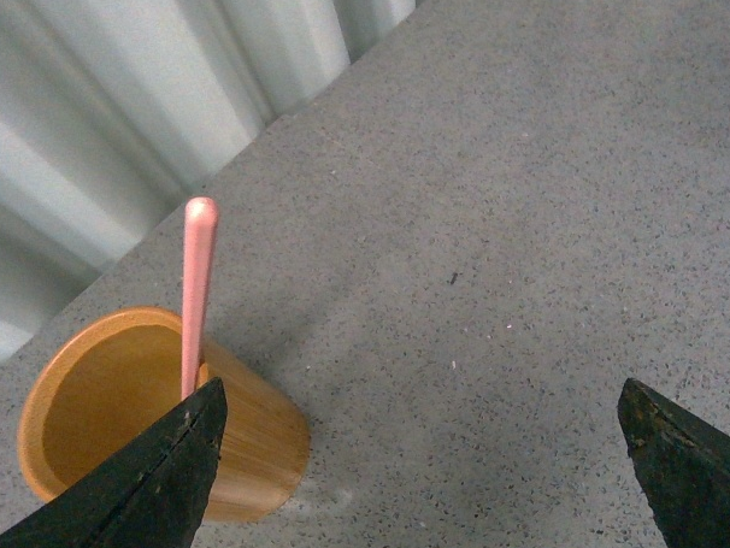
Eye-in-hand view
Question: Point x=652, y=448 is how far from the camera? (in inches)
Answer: Approximately 3.4 inches.

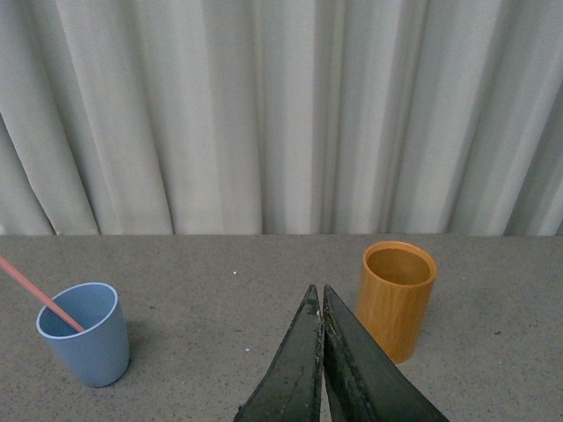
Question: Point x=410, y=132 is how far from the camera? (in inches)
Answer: Approximately 24.2 inches.

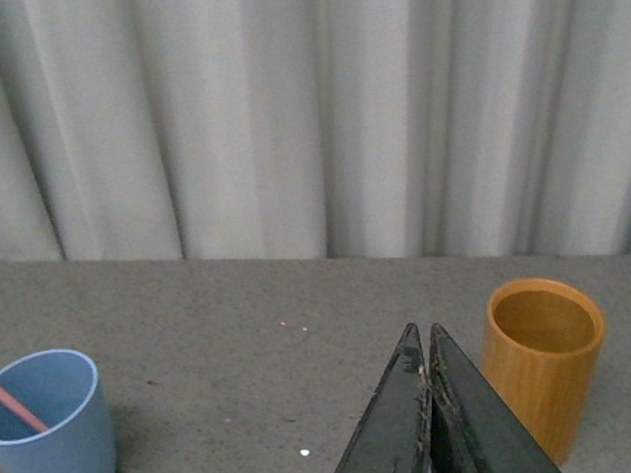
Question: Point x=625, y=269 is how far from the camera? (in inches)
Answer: Approximately 25.0 inches.

